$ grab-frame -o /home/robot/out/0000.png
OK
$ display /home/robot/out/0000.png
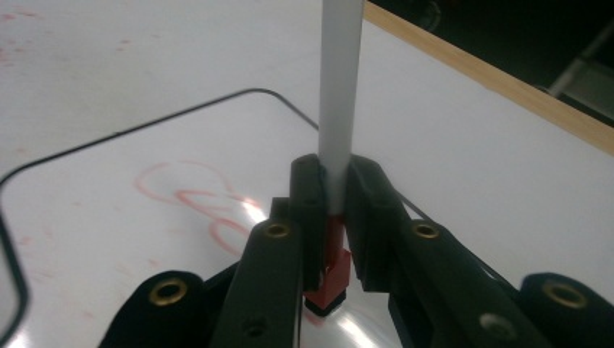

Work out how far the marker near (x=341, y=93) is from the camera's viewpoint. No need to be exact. 9 centimeters
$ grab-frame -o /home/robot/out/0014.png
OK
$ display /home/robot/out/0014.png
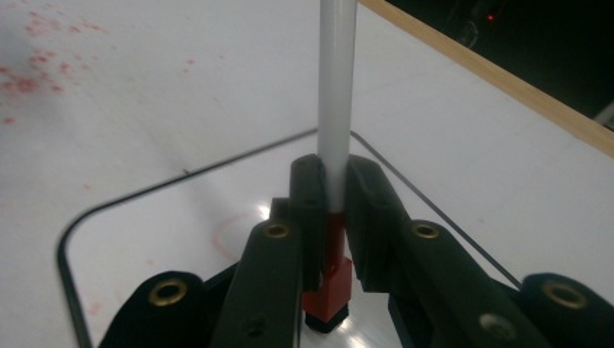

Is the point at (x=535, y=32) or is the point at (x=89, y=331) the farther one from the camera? the point at (x=535, y=32)
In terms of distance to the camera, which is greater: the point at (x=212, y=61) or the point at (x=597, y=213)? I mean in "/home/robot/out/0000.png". the point at (x=212, y=61)
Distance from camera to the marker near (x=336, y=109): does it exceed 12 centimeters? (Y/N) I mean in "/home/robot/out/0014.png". N
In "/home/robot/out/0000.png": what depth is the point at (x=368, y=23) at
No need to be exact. 33 centimeters
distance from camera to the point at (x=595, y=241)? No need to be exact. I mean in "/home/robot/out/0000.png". 17 centimeters
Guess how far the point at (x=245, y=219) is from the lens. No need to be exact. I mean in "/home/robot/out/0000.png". 15 centimeters
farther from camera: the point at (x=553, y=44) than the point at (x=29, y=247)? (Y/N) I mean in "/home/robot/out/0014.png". Y
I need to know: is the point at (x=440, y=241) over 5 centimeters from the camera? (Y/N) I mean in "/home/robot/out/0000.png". Y
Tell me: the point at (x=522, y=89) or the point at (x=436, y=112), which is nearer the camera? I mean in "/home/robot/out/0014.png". the point at (x=436, y=112)
